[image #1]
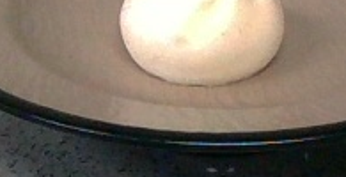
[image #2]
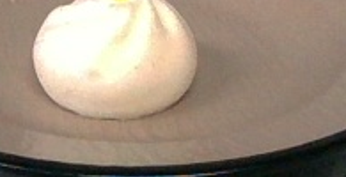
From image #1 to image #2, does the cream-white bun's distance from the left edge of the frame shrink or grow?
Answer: shrink
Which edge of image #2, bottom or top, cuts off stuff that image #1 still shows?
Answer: bottom
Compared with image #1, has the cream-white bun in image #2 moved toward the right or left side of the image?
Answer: left
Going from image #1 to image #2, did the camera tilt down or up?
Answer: up
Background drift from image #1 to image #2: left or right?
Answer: left
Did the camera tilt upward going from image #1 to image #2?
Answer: yes
